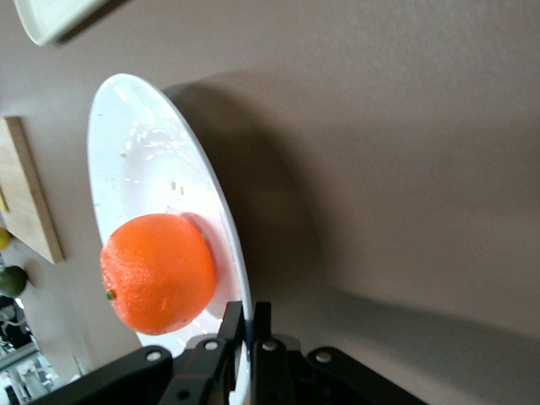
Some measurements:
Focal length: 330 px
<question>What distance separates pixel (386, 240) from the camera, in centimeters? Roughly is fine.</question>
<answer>Around 14 centimeters.</answer>
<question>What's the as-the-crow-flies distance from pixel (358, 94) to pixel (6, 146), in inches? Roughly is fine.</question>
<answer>Approximately 24 inches.</answer>
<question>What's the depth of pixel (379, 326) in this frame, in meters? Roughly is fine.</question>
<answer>Close to 0.16 meters.</answer>
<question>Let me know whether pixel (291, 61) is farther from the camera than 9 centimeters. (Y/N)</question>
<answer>Y</answer>
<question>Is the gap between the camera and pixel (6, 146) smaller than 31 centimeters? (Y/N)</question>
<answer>N</answer>
